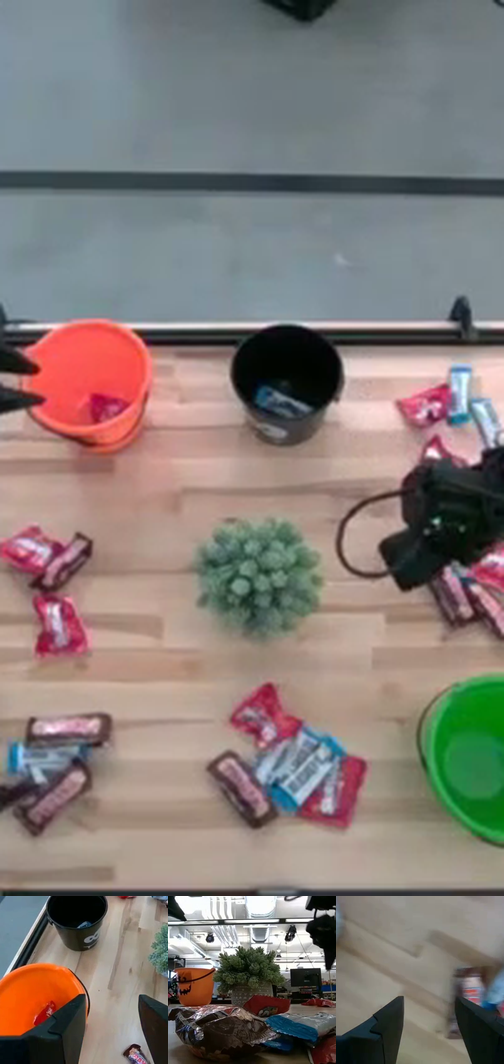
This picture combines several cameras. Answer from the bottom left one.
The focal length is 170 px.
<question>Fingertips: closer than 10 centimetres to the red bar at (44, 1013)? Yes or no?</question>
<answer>no</answer>
